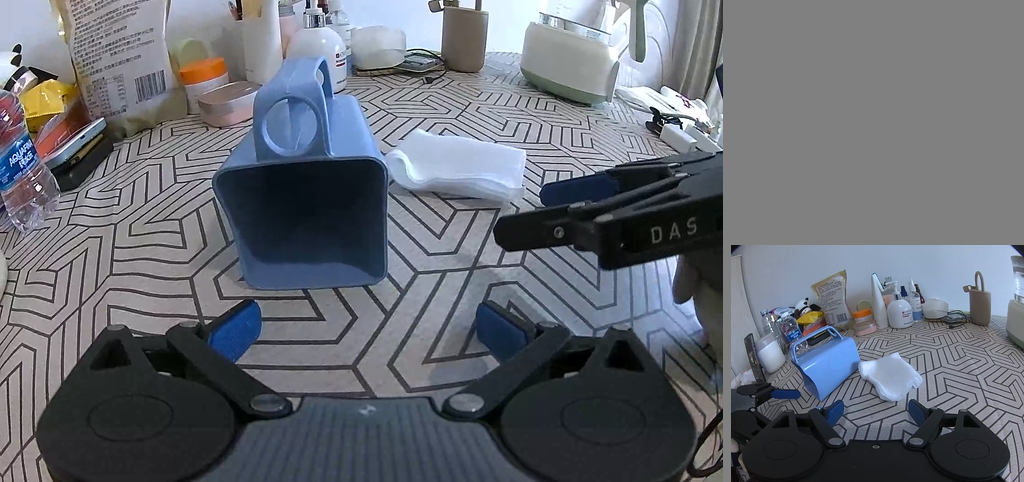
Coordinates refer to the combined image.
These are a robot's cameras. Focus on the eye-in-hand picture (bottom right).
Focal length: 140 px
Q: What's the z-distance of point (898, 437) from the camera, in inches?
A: approx. 5.2 inches
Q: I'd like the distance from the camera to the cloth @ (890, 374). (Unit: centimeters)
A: approx. 19.3 centimeters
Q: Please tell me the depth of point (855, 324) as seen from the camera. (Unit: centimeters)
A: approx. 41.6 centimeters
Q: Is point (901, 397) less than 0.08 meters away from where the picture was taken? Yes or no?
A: no
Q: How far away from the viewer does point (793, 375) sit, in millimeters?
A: approx. 300 millimeters
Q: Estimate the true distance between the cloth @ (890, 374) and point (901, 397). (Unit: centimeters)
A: approx. 3.8 centimeters
